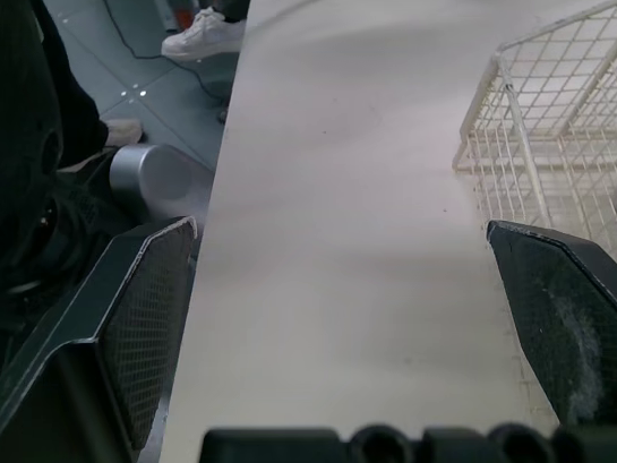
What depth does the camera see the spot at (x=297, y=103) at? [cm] 34.2 cm
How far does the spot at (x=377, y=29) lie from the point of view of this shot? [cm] 37.4 cm
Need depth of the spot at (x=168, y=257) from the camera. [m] 0.084 m
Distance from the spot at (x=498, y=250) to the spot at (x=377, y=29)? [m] 0.329 m
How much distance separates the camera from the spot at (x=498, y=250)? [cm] 9.9 cm
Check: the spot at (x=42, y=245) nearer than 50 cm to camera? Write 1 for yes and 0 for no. 1
